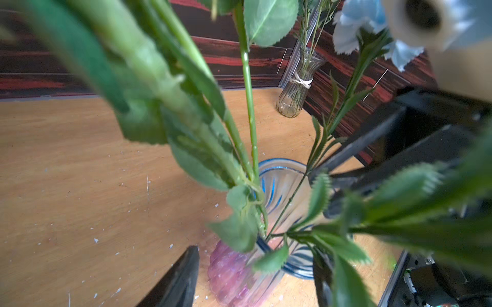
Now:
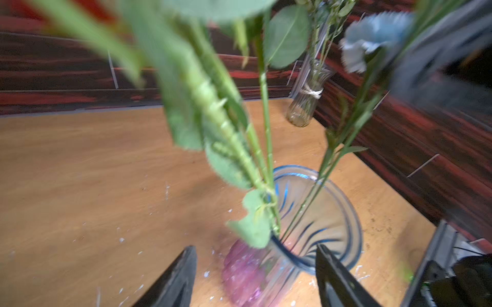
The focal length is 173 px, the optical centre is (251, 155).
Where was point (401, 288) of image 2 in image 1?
[385, 276]
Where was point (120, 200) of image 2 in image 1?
[94, 197]
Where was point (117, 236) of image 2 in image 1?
[91, 237]
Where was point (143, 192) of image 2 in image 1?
[121, 187]
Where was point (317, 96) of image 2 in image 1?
[307, 86]
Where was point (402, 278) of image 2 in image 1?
[386, 266]
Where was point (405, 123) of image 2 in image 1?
hidden
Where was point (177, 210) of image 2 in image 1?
[159, 207]
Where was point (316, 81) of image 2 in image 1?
[306, 70]
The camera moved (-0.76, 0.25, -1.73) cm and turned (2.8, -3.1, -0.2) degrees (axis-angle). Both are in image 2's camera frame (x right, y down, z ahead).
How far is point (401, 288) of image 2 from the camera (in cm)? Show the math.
Match in image 1: (385, 276)
Lens distortion: small, but non-square pixels can throw off triangulation
Depth ≈ 36.3 cm
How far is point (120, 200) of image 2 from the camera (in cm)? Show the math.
Match in image 1: (94, 197)
Lens distortion: small
With the camera's turn undone = (94, 197) rotated by (-2.8, 3.1, 0.2) degrees = (108, 203)
Shift in x = 108 − 120 = -12 px
Pixels from centre = 108 − 251 = -143 px
Depth = (focal length × move right − pixels from centre × move ahead) / shift = (173 × (-0.76) − (-143) × (-1.73)) / (-12) = (-131.48 − 247.39) / (-12) = -378.87 / (-12) = 31.6 cm
